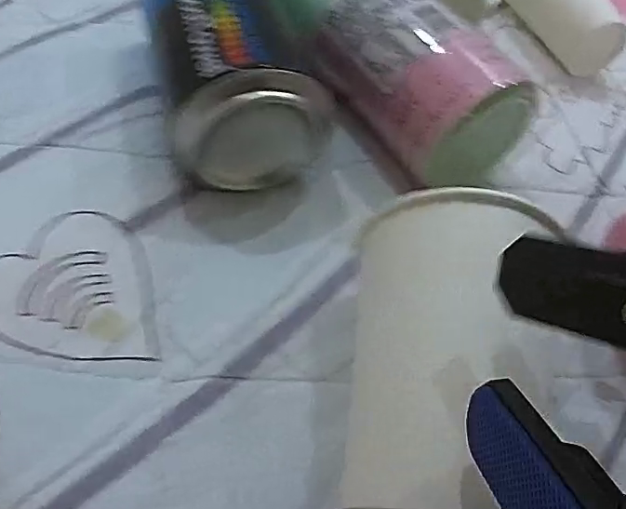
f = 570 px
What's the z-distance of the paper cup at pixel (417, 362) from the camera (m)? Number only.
0.146
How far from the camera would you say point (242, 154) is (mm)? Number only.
210
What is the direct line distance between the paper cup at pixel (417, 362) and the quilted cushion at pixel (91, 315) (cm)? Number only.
11.1
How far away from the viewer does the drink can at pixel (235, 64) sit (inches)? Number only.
7.4
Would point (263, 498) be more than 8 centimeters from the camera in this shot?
Yes
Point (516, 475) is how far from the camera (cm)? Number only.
9.3
